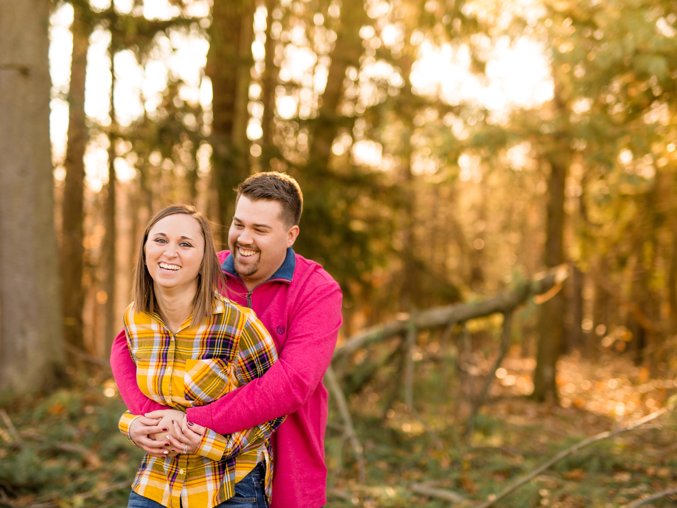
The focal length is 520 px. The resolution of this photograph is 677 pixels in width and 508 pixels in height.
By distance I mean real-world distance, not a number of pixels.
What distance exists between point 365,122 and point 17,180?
20.4ft

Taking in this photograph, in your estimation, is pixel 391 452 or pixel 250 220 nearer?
pixel 250 220

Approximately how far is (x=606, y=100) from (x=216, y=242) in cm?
594

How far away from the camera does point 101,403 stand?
17.5 feet

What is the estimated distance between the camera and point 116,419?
15.8ft

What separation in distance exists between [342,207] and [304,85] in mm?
3638

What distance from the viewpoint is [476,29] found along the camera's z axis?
711 centimetres

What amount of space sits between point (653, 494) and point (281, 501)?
8.90 ft

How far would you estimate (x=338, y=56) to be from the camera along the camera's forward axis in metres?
9.31

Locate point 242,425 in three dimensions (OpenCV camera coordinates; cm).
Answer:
(-36, 64, 192)

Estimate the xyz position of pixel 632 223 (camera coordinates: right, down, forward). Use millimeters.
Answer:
(5831, -605, 10310)

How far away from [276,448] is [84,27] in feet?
21.6

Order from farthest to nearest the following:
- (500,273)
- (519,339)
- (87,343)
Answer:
(500,273)
(87,343)
(519,339)

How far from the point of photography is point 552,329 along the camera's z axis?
940cm

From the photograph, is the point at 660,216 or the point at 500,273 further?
the point at 500,273

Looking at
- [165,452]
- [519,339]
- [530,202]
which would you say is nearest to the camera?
[165,452]

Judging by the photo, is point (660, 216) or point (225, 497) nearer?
point (225, 497)

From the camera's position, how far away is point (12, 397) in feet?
16.5

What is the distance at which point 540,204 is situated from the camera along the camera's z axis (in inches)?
612

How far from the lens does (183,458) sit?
198 cm

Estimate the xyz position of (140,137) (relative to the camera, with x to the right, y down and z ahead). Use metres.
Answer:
(-2.84, -1.67, 7.33)

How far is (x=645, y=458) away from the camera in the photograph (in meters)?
4.85

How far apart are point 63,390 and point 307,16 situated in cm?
761
